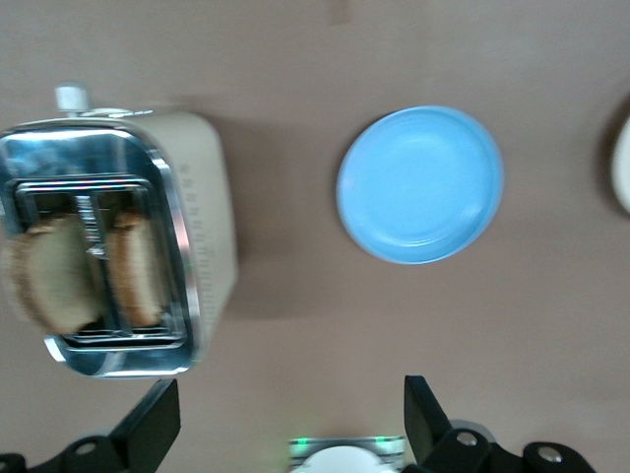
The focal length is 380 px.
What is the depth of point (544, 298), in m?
0.555
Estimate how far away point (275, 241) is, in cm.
52.2
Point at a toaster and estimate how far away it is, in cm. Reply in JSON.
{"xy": [89, 167], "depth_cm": 30.0}
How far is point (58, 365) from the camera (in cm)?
60.0
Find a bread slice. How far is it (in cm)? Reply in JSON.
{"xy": [134, 275], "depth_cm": 31.6}
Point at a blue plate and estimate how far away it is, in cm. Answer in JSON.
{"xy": [420, 181], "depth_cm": 48.5}
